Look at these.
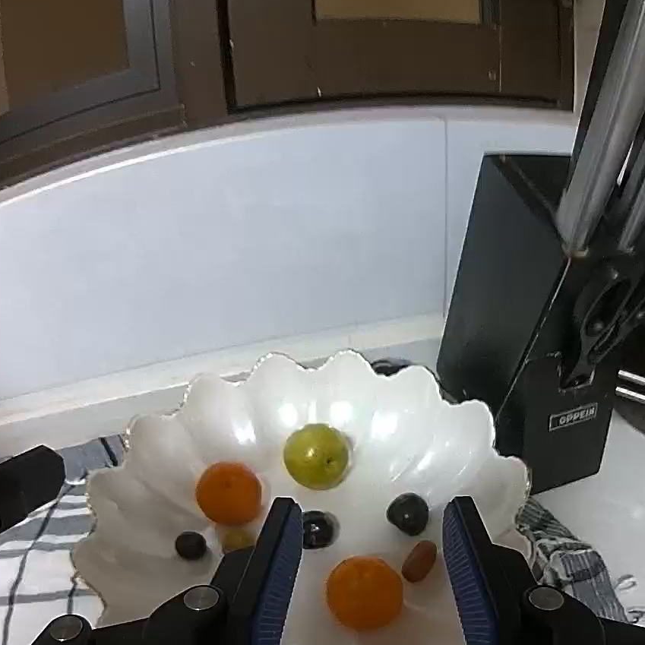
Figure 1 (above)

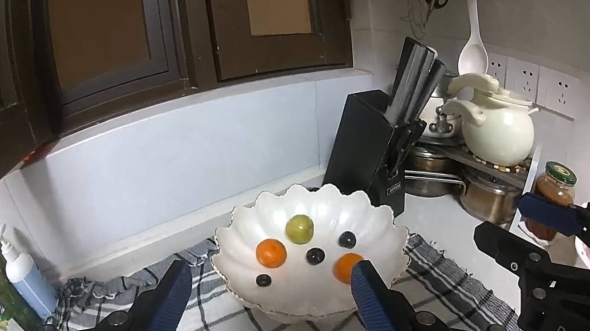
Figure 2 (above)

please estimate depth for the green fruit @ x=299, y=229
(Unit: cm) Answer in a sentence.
The estimated depth of the green fruit @ x=299, y=229 from the camera is 44.3 centimeters.
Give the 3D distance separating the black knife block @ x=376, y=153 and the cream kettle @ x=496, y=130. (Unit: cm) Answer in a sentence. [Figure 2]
Taking depth into account, the black knife block @ x=376, y=153 and the cream kettle @ x=496, y=130 are 23.0 centimeters apart.
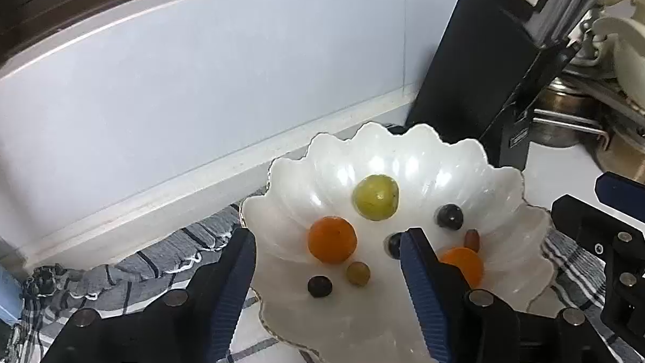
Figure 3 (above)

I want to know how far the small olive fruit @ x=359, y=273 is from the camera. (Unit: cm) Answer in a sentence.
From the look of it, the small olive fruit @ x=359, y=273 is 28.6 centimeters from the camera.
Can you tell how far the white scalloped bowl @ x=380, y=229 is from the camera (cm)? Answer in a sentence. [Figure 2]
The picture puts the white scalloped bowl @ x=380, y=229 at a depth of 41.6 centimeters.
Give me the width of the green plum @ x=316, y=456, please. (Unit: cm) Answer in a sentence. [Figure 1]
The green plum @ x=316, y=456 is approximately 4.9 centimeters in width.
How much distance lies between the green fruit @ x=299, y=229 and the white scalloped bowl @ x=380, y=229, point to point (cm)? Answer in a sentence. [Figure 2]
The actual distance between the green fruit @ x=299, y=229 and the white scalloped bowl @ x=380, y=229 is close to 13.4 centimeters.
